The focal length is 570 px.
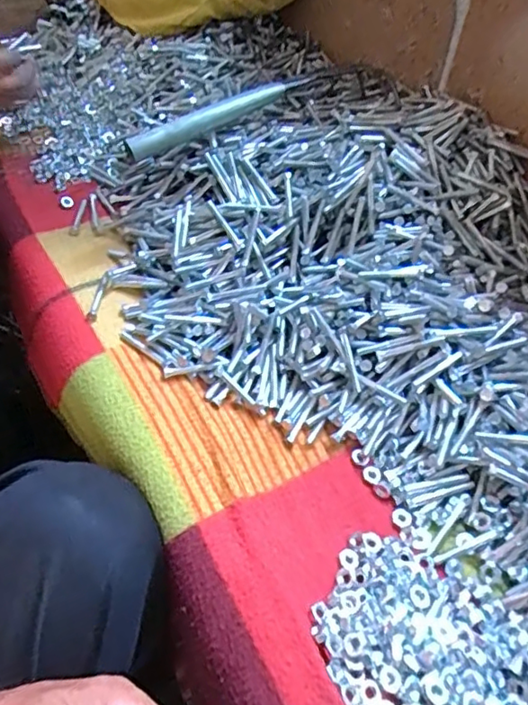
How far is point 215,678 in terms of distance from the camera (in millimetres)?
386

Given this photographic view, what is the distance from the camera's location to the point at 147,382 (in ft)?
1.626

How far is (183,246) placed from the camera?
1.785 ft

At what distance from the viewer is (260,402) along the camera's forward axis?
0.495 metres

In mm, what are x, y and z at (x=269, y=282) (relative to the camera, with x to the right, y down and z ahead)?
(5, -67, 531)

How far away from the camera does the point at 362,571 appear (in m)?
0.429

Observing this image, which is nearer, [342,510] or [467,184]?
[342,510]

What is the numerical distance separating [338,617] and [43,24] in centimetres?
91.1

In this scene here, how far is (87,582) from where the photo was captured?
37.0 cm

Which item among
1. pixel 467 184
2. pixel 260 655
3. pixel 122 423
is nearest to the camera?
pixel 260 655

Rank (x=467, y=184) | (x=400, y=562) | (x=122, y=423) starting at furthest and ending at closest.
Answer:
(x=467, y=184) > (x=122, y=423) > (x=400, y=562)

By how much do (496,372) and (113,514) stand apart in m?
0.318

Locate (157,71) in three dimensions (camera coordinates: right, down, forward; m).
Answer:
(-0.132, -0.349, 0.676)

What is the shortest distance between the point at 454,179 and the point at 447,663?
40.4cm

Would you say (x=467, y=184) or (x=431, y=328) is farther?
(x=467, y=184)

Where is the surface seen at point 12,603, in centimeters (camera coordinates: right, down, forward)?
(-14.7, 14.5, 34.8)

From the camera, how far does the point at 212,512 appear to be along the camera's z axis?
43.0 centimetres

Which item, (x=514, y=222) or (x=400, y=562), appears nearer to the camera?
(x=400, y=562)

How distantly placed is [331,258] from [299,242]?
35mm

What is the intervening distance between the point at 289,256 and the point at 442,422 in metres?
0.204

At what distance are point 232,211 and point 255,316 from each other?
10.8cm

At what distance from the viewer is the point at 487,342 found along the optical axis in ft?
1.585

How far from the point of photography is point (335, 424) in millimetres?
491
